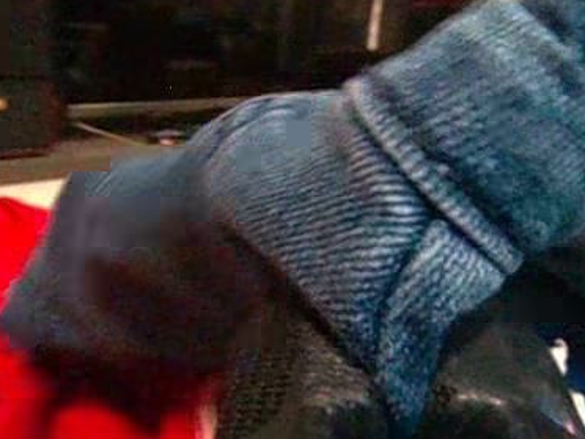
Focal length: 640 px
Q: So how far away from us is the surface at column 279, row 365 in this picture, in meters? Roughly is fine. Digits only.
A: 0.06
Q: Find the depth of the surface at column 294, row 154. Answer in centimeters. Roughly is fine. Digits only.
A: 8
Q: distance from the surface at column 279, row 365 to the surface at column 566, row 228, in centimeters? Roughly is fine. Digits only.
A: 3
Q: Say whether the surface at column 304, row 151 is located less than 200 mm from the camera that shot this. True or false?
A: true
